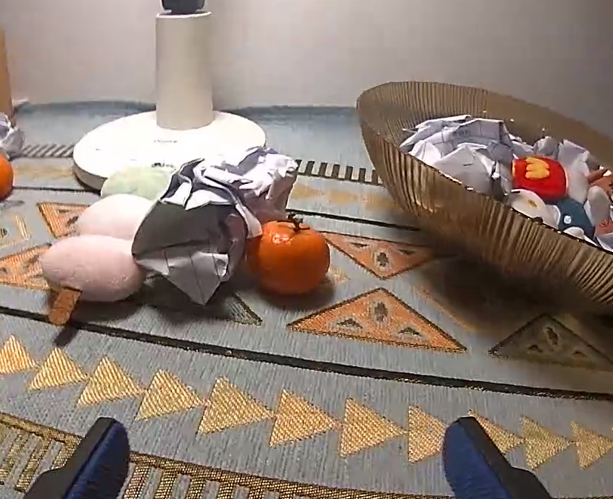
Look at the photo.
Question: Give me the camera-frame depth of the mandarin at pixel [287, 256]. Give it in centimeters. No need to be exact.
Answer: 21 centimeters

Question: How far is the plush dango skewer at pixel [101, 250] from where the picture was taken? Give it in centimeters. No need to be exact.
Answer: 20 centimeters

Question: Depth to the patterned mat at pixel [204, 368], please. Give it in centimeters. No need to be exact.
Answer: 18 centimeters

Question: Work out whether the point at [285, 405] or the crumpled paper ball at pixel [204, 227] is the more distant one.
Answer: the crumpled paper ball at pixel [204, 227]

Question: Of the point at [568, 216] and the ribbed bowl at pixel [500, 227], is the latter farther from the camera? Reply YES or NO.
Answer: NO

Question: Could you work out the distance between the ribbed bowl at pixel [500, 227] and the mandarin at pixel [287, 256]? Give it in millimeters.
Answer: 97 millimeters

